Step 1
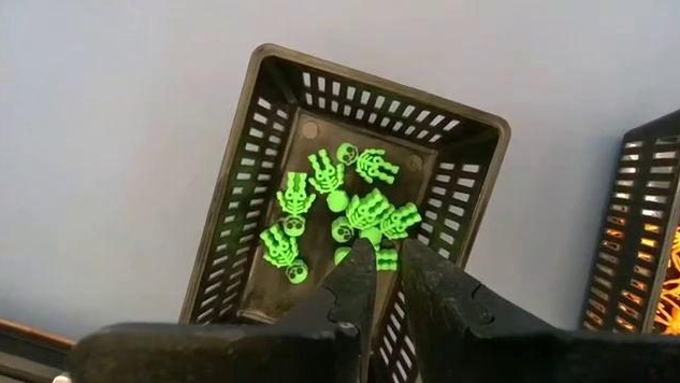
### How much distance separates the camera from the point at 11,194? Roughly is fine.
20 cm.

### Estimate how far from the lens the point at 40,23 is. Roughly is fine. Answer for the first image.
19 cm.

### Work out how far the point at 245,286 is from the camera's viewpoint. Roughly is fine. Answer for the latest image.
20 cm.

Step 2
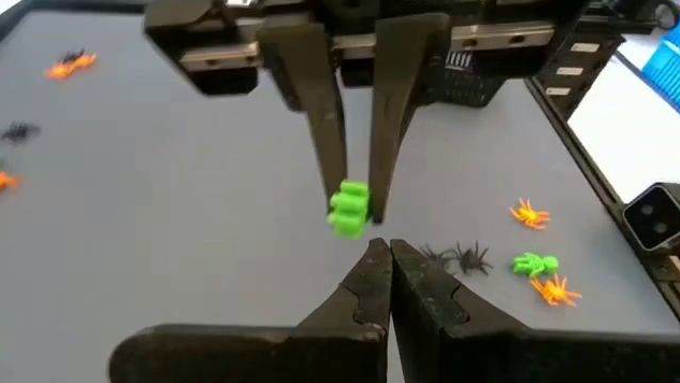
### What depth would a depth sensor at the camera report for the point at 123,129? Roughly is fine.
37 cm.

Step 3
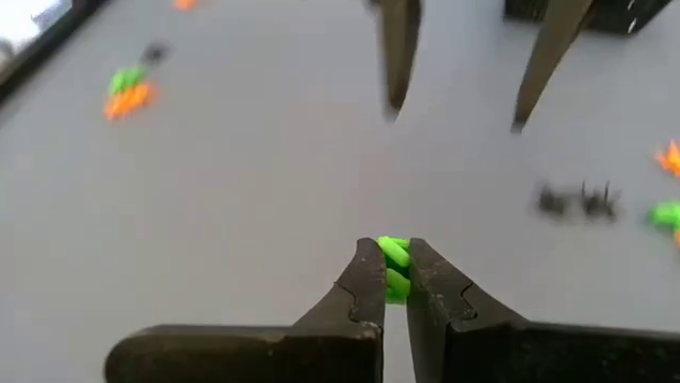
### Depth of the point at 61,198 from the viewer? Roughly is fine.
29 cm.

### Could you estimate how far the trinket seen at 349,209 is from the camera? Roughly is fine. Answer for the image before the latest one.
13 cm.

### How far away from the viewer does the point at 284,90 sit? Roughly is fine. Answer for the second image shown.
17 cm.

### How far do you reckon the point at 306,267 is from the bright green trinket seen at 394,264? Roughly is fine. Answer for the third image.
16 cm.

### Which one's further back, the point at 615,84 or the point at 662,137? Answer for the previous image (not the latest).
The point at 615,84.

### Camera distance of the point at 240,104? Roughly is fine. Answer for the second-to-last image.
41 cm.

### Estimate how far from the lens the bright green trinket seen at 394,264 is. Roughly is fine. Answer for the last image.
9 cm.

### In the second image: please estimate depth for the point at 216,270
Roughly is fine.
27 cm.

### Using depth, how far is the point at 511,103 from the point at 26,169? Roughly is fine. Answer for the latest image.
44 cm.

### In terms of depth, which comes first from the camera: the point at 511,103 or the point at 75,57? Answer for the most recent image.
The point at 511,103.

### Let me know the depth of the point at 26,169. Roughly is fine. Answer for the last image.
32 cm.

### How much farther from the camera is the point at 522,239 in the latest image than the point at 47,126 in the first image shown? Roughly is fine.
4 cm.

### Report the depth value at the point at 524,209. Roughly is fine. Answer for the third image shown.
25 cm.

